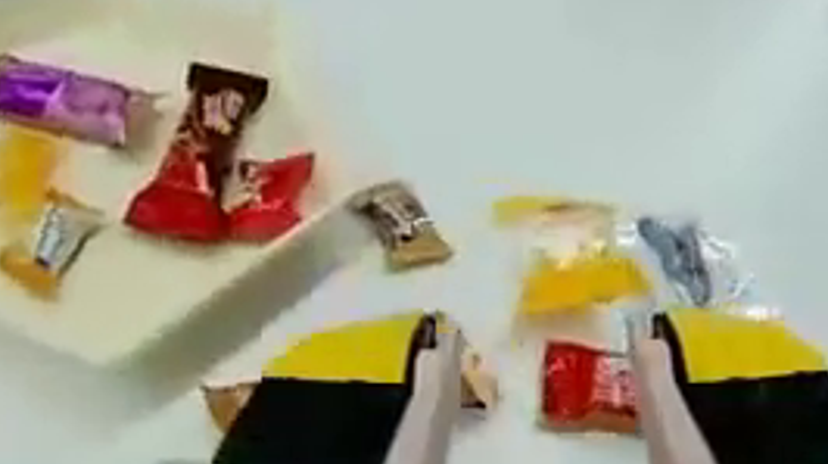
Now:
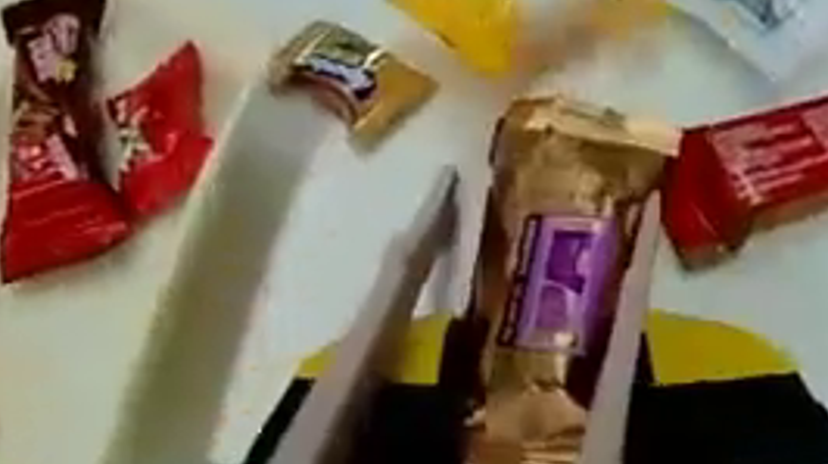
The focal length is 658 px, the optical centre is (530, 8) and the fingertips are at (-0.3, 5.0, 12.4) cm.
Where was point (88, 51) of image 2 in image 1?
[242, 122]
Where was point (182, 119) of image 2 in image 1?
[287, 196]
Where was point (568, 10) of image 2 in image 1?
[562, 245]
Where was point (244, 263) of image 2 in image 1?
[279, 295]
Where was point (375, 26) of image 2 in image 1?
[439, 206]
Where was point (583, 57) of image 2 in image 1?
[558, 279]
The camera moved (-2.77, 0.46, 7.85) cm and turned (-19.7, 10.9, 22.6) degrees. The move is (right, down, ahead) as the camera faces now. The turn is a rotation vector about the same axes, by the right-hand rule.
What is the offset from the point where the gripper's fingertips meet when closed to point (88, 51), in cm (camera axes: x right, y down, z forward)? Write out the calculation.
In image 1: (242, 122)
Lens distortion: too large to triangulate
Depth by eye ≈ 15.3 cm
Right of the camera ≈ -12.3 cm
Down from the camera ≈ 1.2 cm
Offset = (right, down, depth) − fingertips = (-12.3, 1.2, 15.3) − (-0.3, 5.0, 12.4) = (-12.0, -3.8, 2.9) cm
Between the fingers? no
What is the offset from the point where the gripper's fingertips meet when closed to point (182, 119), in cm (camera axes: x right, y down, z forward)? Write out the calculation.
In image 1: (287, 196)
Lens distortion: too large to triangulate
Depth by eye ≈ 13.8 cm
Right of the camera ≈ -8.2 cm
Down from the camera ≈ 2.6 cm
Offset = (right, down, depth) − fingertips = (-8.2, 2.6, 13.8) − (-0.3, 5.0, 12.4) = (-7.9, -2.4, 1.4) cm
Between the fingers? no
